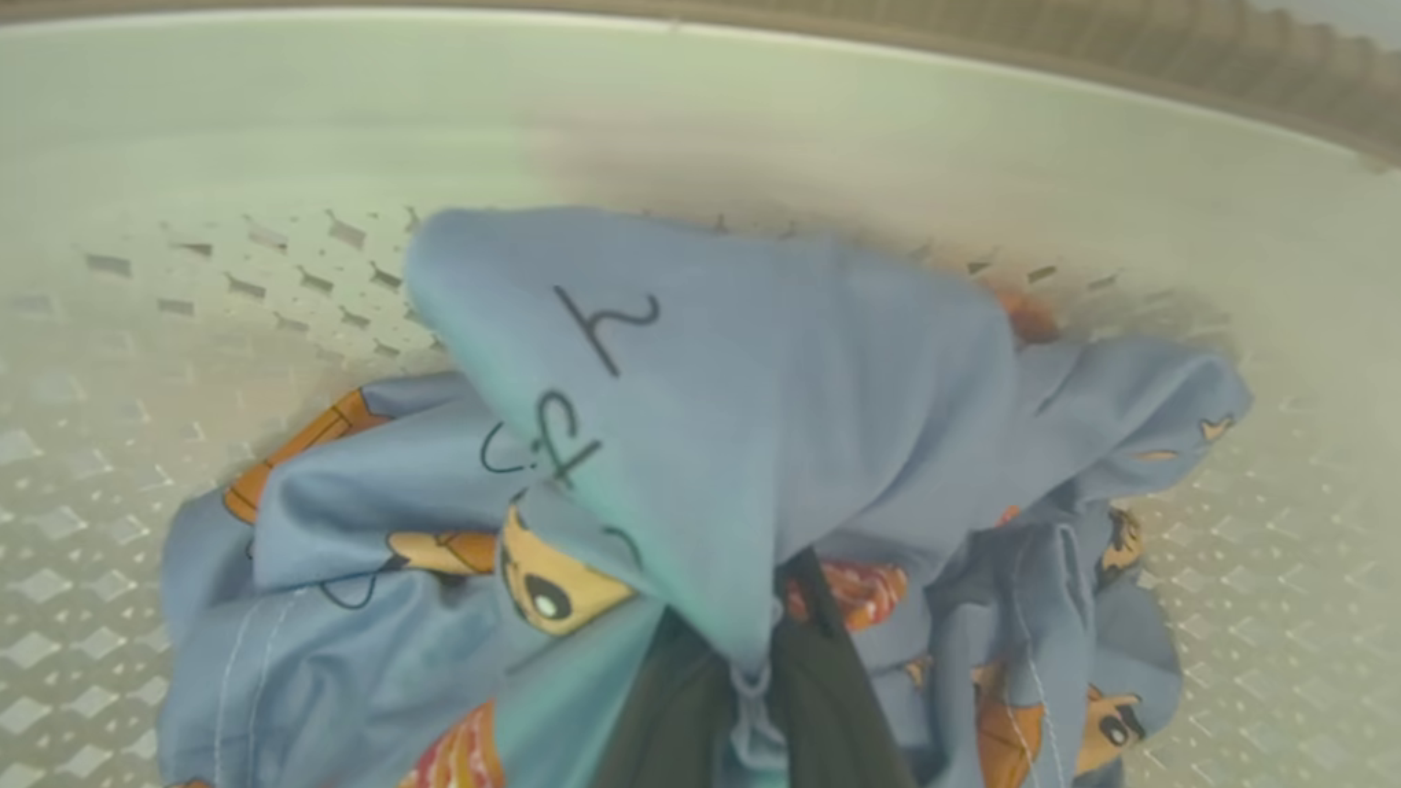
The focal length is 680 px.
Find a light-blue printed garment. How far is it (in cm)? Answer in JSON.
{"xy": [371, 684], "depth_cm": 13.6}
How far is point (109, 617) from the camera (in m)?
0.134
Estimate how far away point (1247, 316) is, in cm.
10.7
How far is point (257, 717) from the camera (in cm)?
14.0
